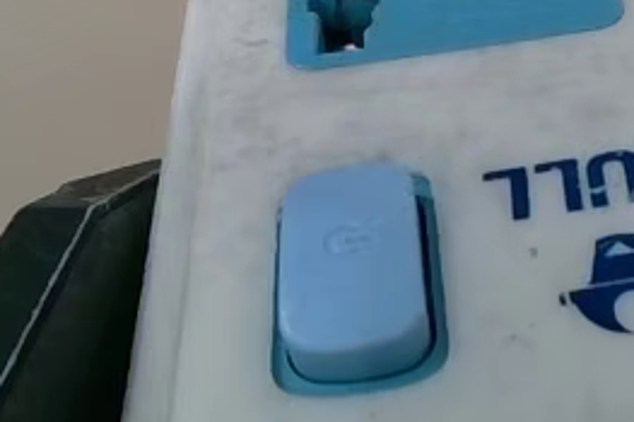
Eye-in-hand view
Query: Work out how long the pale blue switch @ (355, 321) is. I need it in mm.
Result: Probably 16 mm.
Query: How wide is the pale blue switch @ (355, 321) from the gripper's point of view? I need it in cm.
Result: It measures about 1 cm.
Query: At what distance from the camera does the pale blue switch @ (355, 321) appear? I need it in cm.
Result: About 6 cm from the camera.
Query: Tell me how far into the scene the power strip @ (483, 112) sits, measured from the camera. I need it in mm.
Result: Estimated at 78 mm.
